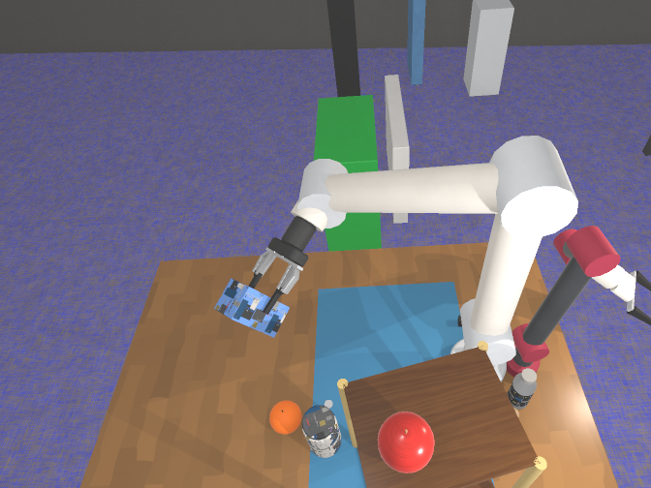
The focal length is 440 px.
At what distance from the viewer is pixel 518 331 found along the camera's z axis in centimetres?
95.1

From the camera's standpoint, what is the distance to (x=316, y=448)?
0.91 metres

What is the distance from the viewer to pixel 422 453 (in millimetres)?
591

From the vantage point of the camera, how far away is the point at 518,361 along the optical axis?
3.240 ft

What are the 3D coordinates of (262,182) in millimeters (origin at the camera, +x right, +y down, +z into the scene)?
(-399, -392, 2864)

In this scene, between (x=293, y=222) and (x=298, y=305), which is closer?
(x=293, y=222)

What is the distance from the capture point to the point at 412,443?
591 mm

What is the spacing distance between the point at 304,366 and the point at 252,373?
130 mm

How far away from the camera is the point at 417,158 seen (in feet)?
9.33

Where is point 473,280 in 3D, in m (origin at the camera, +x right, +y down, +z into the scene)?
(0.411, 0.101, 1.208)

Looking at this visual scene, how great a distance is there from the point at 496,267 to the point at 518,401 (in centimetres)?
40.3

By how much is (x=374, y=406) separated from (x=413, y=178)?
14.67 inches

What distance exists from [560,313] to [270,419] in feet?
2.11

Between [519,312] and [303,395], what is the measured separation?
589 millimetres

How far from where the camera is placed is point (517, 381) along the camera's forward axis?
0.91 metres

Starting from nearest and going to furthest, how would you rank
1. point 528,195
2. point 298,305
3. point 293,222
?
point 528,195 < point 293,222 < point 298,305

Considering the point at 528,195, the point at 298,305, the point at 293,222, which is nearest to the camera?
the point at 528,195

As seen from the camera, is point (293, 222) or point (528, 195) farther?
point (293, 222)

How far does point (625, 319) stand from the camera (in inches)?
75.73

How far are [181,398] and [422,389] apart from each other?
0.65 meters

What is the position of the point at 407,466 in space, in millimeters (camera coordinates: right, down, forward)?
(110, 299, 591)

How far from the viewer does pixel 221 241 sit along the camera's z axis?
2.56 m
